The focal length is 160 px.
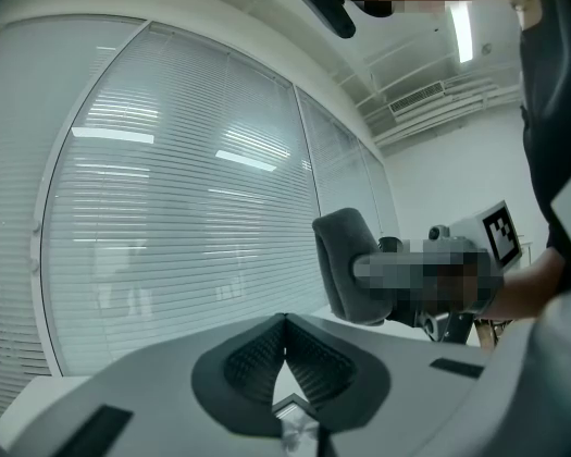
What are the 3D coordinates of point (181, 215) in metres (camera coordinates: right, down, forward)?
(-0.307, -0.038, 0.433)

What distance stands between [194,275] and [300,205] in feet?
1.80

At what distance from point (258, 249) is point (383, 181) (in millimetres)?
2176

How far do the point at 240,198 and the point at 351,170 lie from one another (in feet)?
3.60

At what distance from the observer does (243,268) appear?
0.54 m

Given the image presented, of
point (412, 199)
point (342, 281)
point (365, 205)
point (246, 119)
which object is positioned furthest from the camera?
point (412, 199)

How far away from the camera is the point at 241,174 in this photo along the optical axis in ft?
1.97

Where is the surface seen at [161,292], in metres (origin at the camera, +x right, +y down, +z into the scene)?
(-0.338, 0.174, 0.365)

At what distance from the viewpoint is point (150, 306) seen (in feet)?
1.11

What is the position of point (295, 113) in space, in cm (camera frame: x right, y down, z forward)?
(6.8, -73.6, 93.2)

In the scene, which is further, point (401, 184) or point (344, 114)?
point (401, 184)

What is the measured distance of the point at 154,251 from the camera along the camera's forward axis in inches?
14.61

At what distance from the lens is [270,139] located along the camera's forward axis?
738 millimetres

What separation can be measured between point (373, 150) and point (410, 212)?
1031 millimetres

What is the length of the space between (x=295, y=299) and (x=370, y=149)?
215.6 centimetres

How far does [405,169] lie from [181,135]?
2.84 meters

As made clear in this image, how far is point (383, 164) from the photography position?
7.643 feet

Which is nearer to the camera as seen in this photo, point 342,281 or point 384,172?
point 342,281

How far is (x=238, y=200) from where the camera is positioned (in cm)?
57.2

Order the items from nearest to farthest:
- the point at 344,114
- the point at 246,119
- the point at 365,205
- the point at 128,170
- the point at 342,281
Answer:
1. the point at 342,281
2. the point at 128,170
3. the point at 246,119
4. the point at 365,205
5. the point at 344,114

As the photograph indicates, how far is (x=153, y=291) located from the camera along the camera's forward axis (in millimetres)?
352

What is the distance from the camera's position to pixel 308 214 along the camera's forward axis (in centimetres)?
80.1

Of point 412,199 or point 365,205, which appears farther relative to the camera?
point 412,199
